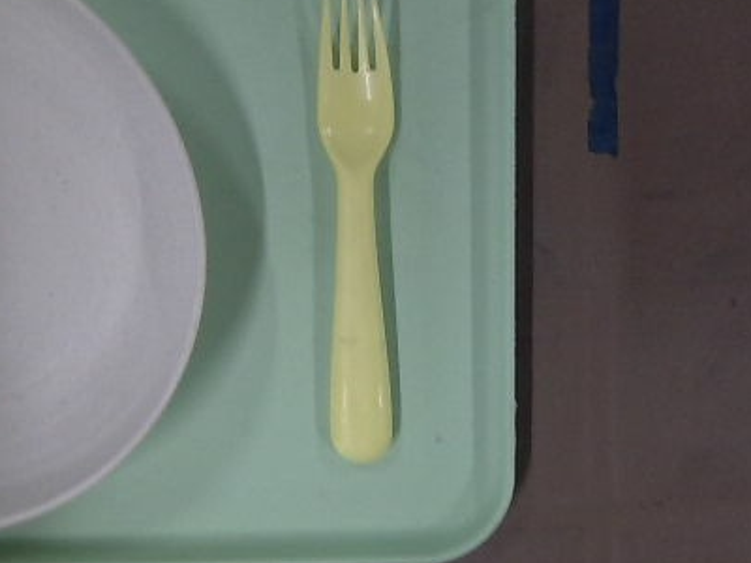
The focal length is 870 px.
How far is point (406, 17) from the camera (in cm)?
28.9
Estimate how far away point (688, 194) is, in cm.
30.4
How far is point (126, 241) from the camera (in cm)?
30.0
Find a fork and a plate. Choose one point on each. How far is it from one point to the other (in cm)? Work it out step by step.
Fork: at (355, 96), depth ≈ 28.9 cm
Plate: at (59, 197), depth ≈ 29.7 cm
Gap in the image plane ≈ 10.7 cm
Depth gap = 29.7 - 28.9 = 0.8 cm
Straight-line distance = √(gap in the image plane² + depth gap²) = √(10.7² + 0.8²) = 10.7 cm
